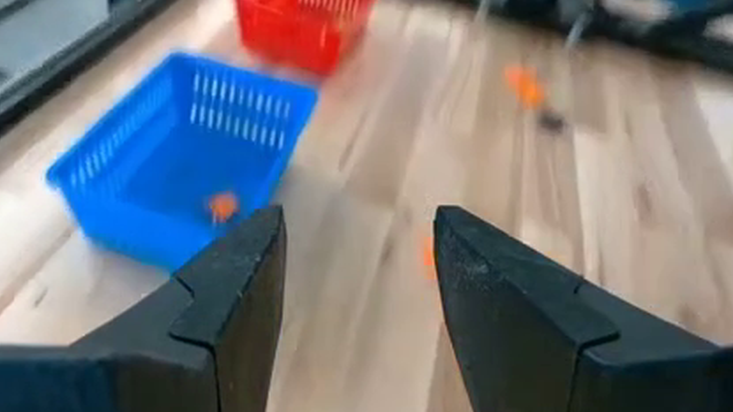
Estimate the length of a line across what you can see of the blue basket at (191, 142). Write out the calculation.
Real size ≈ 15.9 cm
Edge pixels: (95, 241), (273, 78)
Size in the image = √((273 - 95)² + (241 - 78)²) = 241 px
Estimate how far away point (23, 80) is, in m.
0.44
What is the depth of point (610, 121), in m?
0.53
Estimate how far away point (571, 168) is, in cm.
46.7
